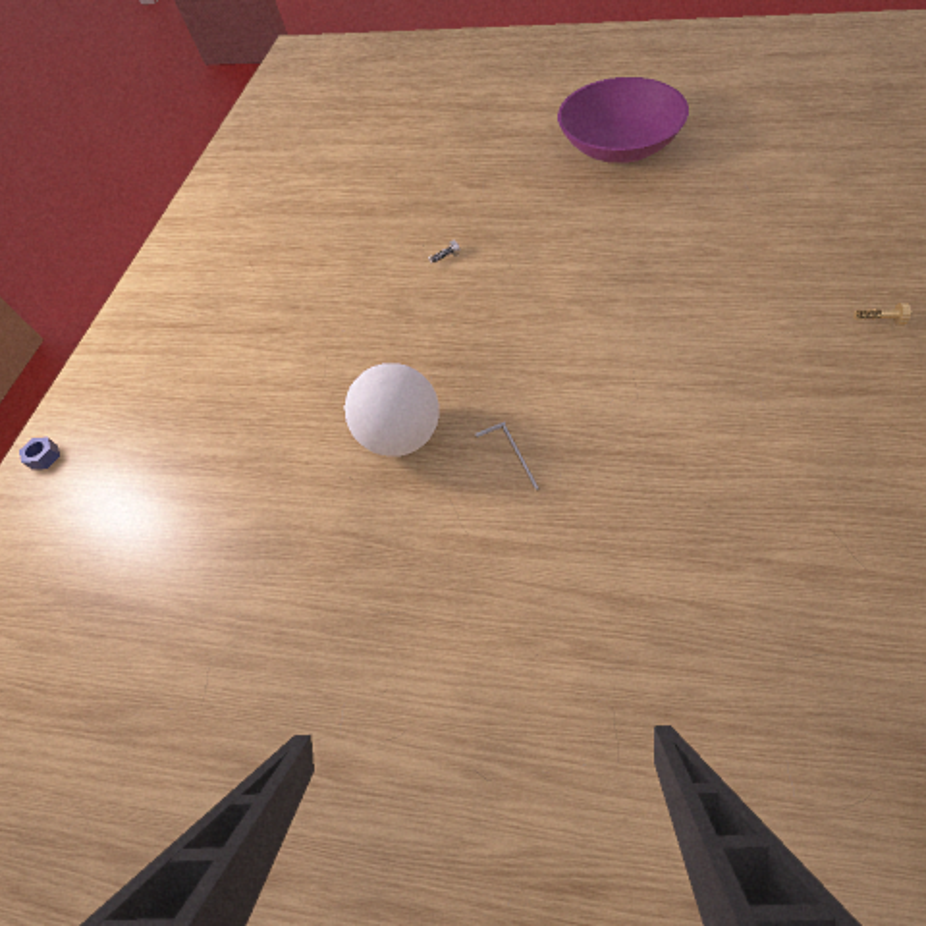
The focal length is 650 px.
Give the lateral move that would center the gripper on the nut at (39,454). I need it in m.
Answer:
left by 0.310
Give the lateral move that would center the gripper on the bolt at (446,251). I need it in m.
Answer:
left by 0.048
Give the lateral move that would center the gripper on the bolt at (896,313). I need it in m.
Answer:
right by 0.254
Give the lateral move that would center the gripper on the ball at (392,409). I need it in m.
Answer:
left by 0.064
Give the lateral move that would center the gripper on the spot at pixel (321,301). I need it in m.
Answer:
left by 0.144
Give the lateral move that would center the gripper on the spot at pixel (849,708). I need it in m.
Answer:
right by 0.166
